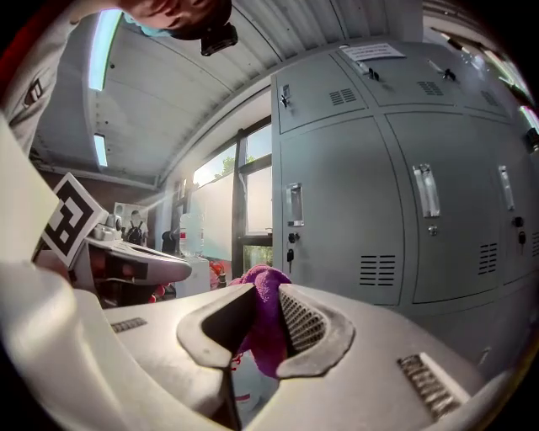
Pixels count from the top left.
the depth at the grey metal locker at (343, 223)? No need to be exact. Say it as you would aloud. Two hundred thirty-seven millimetres
